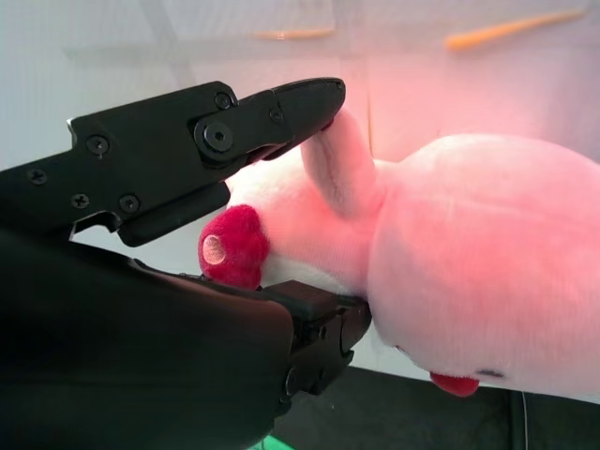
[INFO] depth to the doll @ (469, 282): 12.4 cm
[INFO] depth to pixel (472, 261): 12.4 cm
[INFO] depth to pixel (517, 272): 11.9 cm
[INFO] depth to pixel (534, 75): 14.6 cm
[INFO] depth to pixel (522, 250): 11.9 cm
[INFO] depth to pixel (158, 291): 6.3 cm
